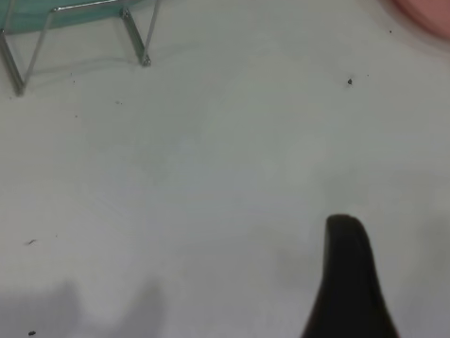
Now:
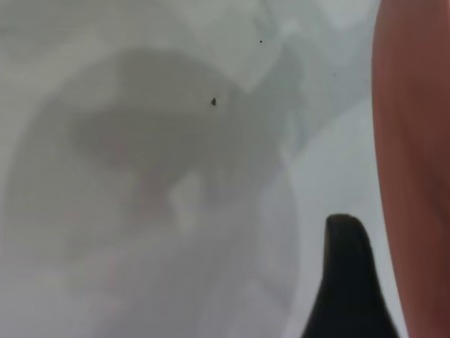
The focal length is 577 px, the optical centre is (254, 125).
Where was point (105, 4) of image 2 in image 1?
[262, 25]
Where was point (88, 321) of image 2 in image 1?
[263, 243]
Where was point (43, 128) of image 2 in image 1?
[225, 112]
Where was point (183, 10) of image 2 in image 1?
[323, 22]
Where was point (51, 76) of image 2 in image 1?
[228, 78]
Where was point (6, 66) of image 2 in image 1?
[199, 73]
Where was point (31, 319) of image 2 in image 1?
[225, 237]
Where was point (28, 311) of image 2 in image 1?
[223, 232]
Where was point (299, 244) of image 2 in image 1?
[439, 202]
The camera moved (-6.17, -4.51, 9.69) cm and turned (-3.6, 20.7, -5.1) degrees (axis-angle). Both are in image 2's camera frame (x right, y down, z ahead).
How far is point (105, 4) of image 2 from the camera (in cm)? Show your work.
Same point in image 1: (262, 25)
Lens distortion: small
Corrected for the turn = (262, 25) rotated by (3.6, -20.7, 5.1) degrees = (56, -29)
Parallax in x = 56 − 105 = -49 px
Pixels from centre = 56 − 254 = -198 px
Depth = (focal length × move right − pixels from centre × move ahead) ÷ parallax = (577 × (-6.17) − (-198) × 9.69) ÷ (-49) = (-3560.09 − (-1918.62)) ÷ (-49) = -1641.47 ÷ (-49) = 33.5 cm
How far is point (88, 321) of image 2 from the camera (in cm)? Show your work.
Same point in image 1: (263, 243)
Lens distortion: small
Corrected for the turn = (263, 243) rotated by (3.6, -20.7, 5.1) degrees = (38, 202)
Parallax in y = 202 − 321 = -119 px
Pixels from centre = 202 − 125 = 77 px
Depth = (focal length × move down − pixels from centre × move ahead) ÷ parallax = (577 × (-4.51) − 77 × 9.69) ÷ (-119) = (-2602.27 − 746.13) ÷ (-119) = -3348.4 ÷ (-119) = 28.1 cm
